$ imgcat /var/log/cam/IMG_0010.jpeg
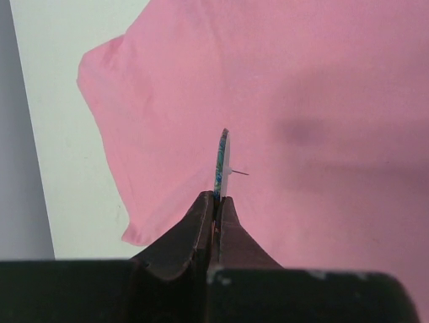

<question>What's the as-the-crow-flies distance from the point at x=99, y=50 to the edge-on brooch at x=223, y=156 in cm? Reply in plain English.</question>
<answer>20.7 centimetres or so.</answer>
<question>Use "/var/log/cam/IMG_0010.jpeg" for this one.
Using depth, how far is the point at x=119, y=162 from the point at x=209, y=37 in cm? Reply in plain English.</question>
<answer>Straight line: 16.0 centimetres.</answer>
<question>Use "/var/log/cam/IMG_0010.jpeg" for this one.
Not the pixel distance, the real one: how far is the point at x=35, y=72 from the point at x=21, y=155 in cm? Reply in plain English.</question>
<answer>Around 13.3 centimetres, point to point.</answer>
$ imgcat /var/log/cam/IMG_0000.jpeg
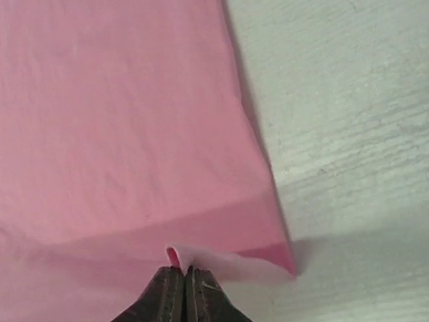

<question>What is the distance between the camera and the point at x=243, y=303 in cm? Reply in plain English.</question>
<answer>Close to 26.2 centimetres.</answer>
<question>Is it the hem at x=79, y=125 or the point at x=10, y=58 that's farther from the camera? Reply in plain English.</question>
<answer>Probably the point at x=10, y=58.</answer>
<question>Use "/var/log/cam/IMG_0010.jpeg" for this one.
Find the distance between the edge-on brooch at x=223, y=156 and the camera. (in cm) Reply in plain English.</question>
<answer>14.0 centimetres, roughly.</answer>
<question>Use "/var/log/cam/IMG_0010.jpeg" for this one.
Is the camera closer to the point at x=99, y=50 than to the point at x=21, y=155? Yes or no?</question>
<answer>yes</answer>
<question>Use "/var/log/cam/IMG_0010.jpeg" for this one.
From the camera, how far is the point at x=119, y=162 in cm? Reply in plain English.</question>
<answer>Around 32.4 centimetres.</answer>
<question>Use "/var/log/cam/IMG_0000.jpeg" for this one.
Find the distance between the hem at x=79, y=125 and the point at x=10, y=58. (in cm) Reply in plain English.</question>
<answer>Around 12.9 centimetres.</answer>
